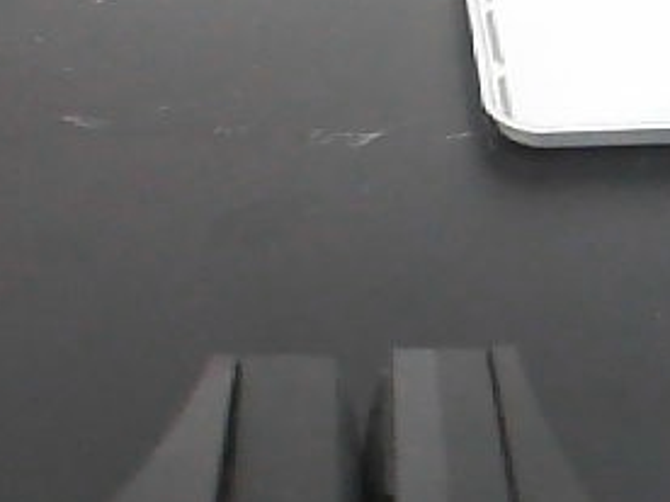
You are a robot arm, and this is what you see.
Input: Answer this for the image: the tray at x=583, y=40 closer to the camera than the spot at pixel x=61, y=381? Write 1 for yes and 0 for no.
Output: 0
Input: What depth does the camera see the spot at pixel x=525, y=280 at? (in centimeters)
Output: 32.7 cm.
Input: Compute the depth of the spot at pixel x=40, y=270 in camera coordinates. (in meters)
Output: 0.341 m.
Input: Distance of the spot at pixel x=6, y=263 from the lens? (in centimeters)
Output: 34.3 cm.
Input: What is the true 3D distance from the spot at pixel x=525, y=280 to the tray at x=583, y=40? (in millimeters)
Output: 122 mm.
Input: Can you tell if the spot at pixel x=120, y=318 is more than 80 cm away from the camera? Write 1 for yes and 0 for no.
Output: 0
